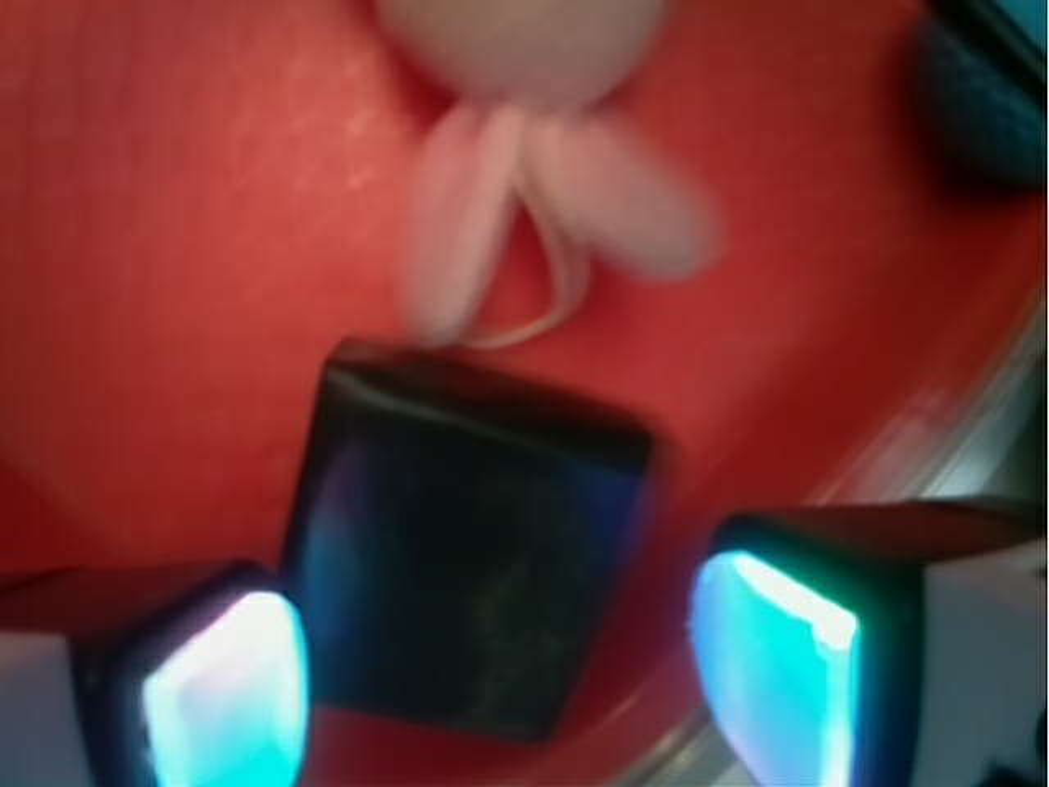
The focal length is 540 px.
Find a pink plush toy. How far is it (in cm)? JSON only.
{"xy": [526, 117], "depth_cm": 6.6}
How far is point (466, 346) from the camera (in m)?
0.09
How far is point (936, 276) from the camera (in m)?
0.09
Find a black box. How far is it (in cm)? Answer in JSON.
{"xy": [466, 533], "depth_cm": 6.7}
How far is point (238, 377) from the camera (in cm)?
8.3
